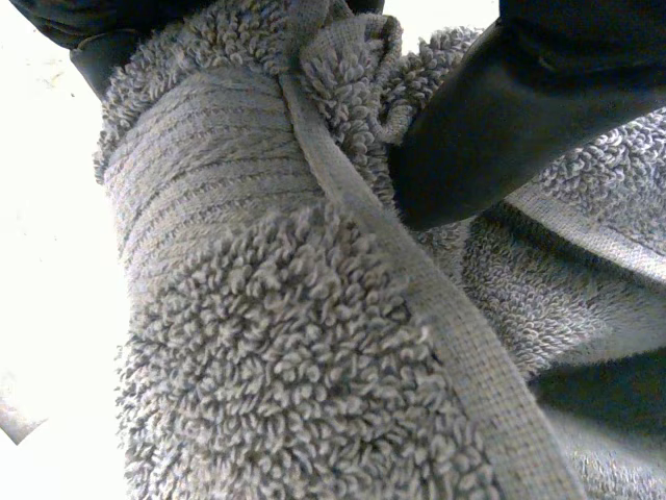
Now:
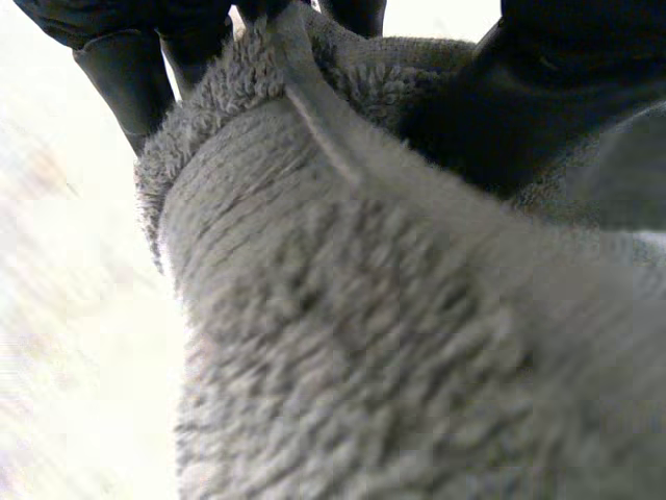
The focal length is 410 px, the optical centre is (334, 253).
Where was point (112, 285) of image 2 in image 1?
[91, 184]
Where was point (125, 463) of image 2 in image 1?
[74, 334]
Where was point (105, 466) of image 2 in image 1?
[57, 332]
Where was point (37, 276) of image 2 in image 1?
[26, 160]
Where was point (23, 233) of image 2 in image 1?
[19, 120]
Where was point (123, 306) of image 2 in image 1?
[96, 203]
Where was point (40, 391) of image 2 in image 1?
[11, 258]
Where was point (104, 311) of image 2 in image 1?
[79, 204]
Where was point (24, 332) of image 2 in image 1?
[6, 205]
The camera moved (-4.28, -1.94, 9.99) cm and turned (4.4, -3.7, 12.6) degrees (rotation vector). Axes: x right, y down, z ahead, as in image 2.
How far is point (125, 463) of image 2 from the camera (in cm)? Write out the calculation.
In image 1: (74, 334)
Lens distortion: small
With the camera's turn undone = (74, 334) rotated by (-4.4, 3.7, -12.6) degrees = (131, 415)
Disparity in y = 415 - 463 = -48 px
Pixels from centre = 415 - 253 = 162 px
Depth = (focal length * move down - pixels from centre * move ahead) / disparity = (410 * (-1.94) - 162 * 9.99) / (-48) = (-795.4 - 1618.38) / (-48) = -2413.78 / (-48) = 50.3 cm
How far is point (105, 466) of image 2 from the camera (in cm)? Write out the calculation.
In image 1: (57, 332)
Lens distortion: small
With the camera's turn undone = (57, 332) rotated by (-4.4, 3.7, -12.6) degrees = (115, 416)
Disparity in y = 416 - 466 = -50 px
Pixels from centre = 416 - 253 = 163 px
Depth = (focal length * move down - pixels from centre * move ahead) / disparity = (410 * (-1.94) - 163 * 9.99) / (-50) = (-795.4 - 1628.37) / (-50) = -2423.77 / (-50) = 48.5 cm
